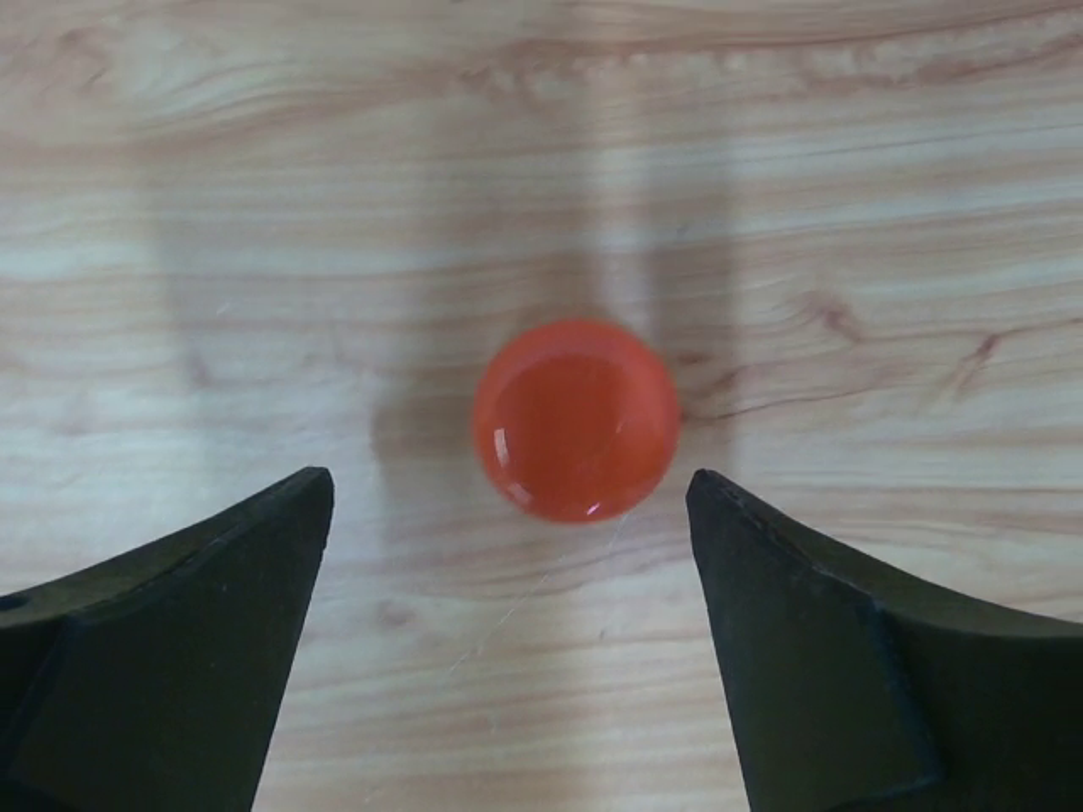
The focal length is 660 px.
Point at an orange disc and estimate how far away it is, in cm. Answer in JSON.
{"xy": [576, 420], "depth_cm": 14.9}
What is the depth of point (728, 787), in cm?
19.7
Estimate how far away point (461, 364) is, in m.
0.168
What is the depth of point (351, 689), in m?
0.190
